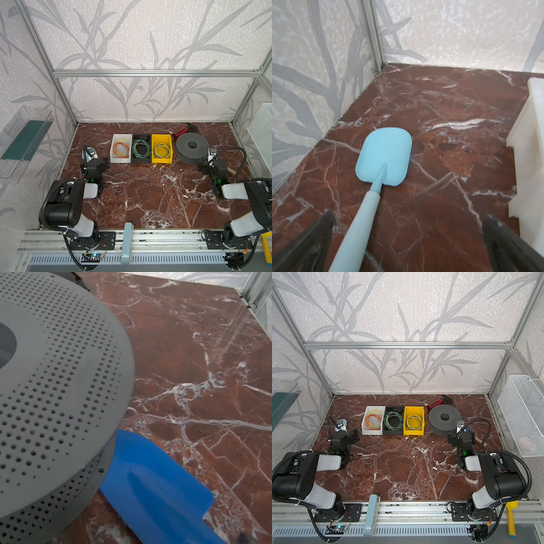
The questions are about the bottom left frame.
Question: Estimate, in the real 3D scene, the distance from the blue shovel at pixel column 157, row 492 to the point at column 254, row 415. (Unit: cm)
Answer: 13.9 cm

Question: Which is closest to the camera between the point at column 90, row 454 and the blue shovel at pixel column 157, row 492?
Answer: the point at column 90, row 454

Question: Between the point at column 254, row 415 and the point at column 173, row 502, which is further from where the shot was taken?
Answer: the point at column 254, row 415

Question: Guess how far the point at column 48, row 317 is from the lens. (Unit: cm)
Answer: 16.6 cm

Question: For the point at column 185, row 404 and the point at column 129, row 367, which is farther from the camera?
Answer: the point at column 185, row 404

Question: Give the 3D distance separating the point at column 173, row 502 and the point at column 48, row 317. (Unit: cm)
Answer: 14.6 cm

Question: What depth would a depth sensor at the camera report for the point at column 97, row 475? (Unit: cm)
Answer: 17.9 cm

